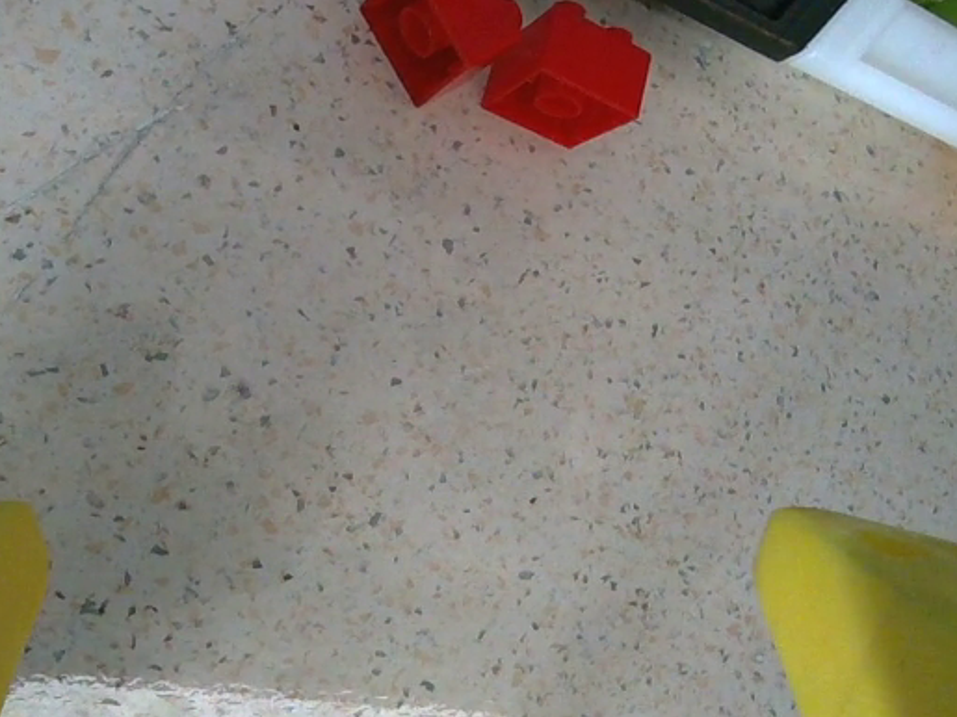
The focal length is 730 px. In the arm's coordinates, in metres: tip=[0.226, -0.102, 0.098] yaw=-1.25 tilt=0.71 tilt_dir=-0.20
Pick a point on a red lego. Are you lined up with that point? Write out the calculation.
Red lego: pixel (439, 17)
Going straight down, the gripper lands at: (255, 462)
Gap right in the picture ≈ 0.034 m
Gap up in the picture ≈ 0.105 m
Picture right, in the arm's axes = (cos(yaw), sin(yaw)) = (cos(-1.25), sin(-1.25)) = (0.315, -0.949)
Picture up, in the arm's axes = (-sin(yaw), cos(yaw)) = (0.949, 0.315)
Move = gap right · picture right + gap up · picture up = 0.034 · (0.315, -0.949) + 0.105 · (0.949, 0.315) = (0.110, 0.001) m
Target = tip + move = (0.226, -0.102) + (0.110, 0.001) = (0.336, -0.101) m
Length of the move = √(0.110² + 0.001²) = 0.110 m
Lined up (within 0.02 m)? 0.110 ≥ 0.02, so no
